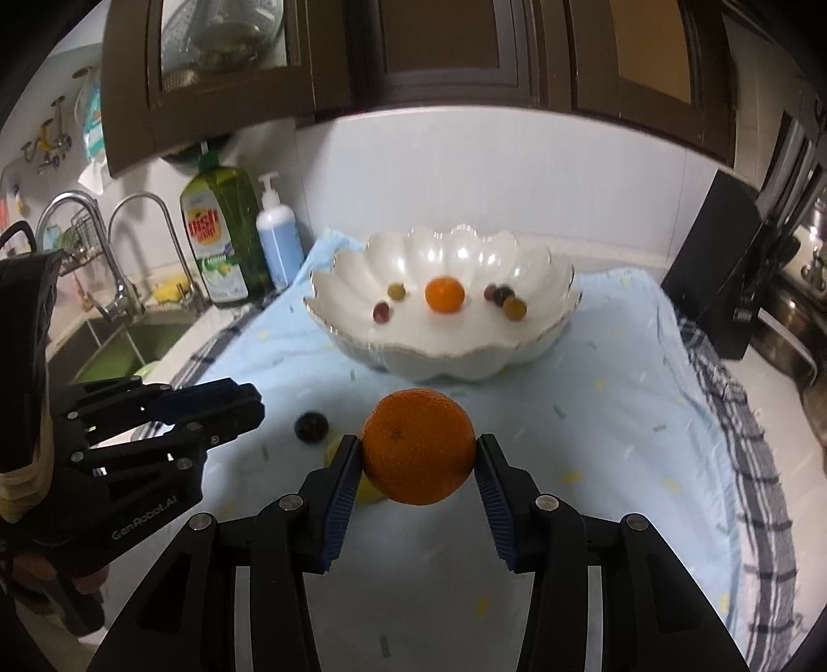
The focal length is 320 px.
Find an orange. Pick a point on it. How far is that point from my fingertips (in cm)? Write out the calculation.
Where the fingertips would meet: at (420, 443), depth ≈ 12.9 cm
Orange: at (418, 446), depth ≈ 10.4 cm
Forward = object depth − fingertip depth = 10.4 − 12.9 = -2.5 cm
Right of the fingertips ≈ -0.1 cm
Down from the fingertips ≈ -0.6 cm
Total distance = √(forward² + right² + down²) = √((-2.5)² + (-0.1)² + (-0.6)²) = 2.6 cm
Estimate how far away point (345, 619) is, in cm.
13.7
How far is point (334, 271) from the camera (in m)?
0.36
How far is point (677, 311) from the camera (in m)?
0.34
